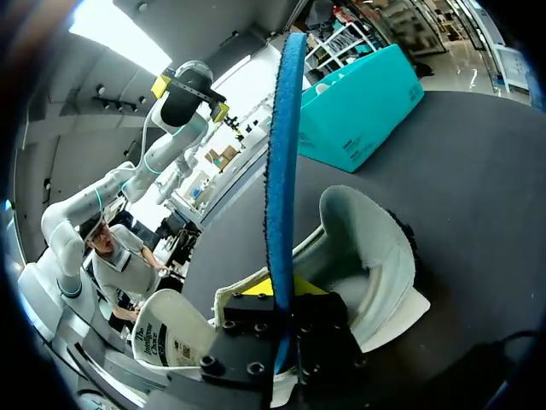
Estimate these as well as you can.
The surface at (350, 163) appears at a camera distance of 0.280 meters.
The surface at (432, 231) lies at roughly 0.132 meters from the camera.
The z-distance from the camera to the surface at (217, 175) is 4.236 meters.
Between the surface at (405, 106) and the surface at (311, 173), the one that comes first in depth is the surface at (405, 106).
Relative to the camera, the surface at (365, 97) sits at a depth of 0.237 meters.
